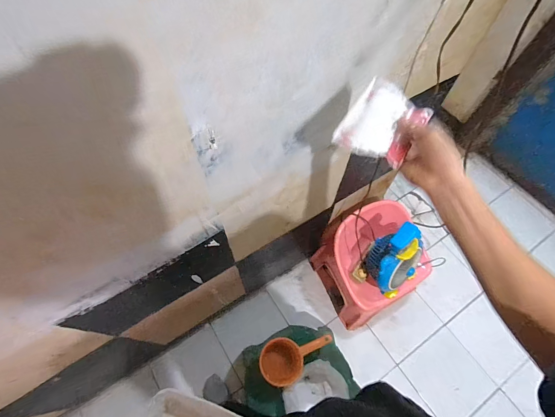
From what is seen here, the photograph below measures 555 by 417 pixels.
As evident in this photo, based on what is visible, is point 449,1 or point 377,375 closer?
point 449,1

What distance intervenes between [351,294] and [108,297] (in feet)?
2.67

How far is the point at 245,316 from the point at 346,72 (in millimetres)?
1116

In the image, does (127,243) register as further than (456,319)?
No

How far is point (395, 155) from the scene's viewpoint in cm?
43.8

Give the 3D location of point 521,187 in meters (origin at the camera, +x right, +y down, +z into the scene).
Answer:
(1.338, -0.113, 1.639)

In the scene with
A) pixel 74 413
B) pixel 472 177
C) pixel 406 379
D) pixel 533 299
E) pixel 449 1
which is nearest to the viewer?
pixel 533 299

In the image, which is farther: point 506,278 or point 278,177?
point 278,177

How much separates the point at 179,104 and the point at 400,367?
1.34m

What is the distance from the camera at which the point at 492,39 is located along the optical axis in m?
1.27

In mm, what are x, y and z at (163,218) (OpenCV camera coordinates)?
(-210, 18, 552)

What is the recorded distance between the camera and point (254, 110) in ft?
1.53

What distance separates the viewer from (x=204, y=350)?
49.08 inches

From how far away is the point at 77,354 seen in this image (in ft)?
2.54

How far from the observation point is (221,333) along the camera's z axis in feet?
4.22

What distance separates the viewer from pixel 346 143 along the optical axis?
455 millimetres

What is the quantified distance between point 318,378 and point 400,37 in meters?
0.98

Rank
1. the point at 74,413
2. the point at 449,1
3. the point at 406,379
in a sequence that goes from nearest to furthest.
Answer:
the point at 449,1, the point at 74,413, the point at 406,379

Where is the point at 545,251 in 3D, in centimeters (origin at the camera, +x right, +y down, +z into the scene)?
(147.7, 23.6, 164.9)

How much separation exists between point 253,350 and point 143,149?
971 millimetres

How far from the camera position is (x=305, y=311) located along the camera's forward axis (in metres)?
1.36

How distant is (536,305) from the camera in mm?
363

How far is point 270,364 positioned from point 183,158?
0.76 metres
